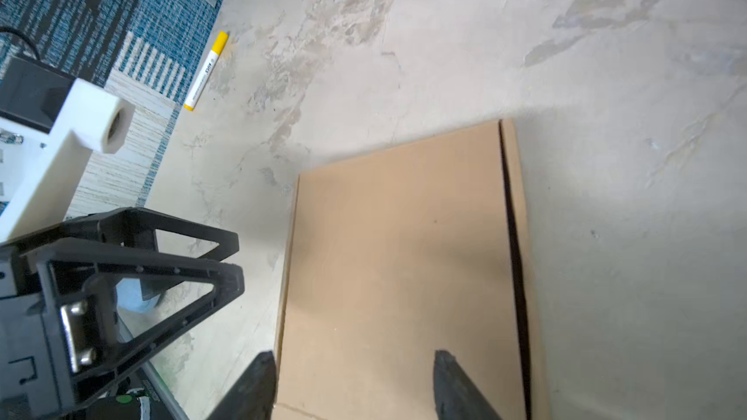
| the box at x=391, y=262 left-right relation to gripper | right |
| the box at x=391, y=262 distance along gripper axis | 3 in |
